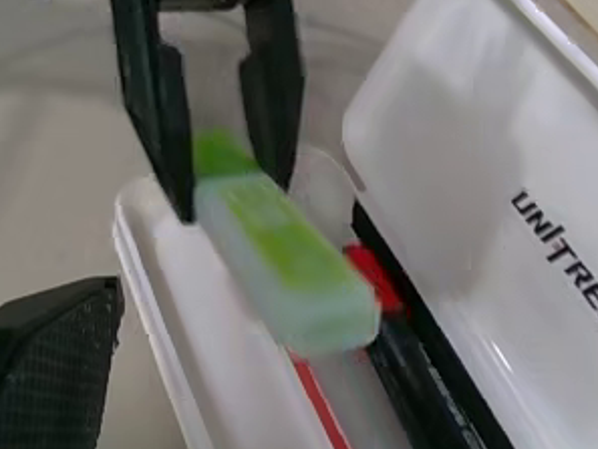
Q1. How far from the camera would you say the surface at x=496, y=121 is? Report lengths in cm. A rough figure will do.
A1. About 25 centimetres from the camera.

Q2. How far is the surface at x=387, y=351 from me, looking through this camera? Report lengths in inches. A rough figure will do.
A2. The depth is 10 inches.

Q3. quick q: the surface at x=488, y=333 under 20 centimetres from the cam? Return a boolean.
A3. false

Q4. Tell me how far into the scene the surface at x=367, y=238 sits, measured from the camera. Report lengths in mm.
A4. Looks like 282 millimetres.

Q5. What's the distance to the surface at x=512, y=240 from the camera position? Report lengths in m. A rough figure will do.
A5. Looks like 0.24 metres.

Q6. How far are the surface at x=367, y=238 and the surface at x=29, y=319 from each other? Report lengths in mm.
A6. I get 208 millimetres.

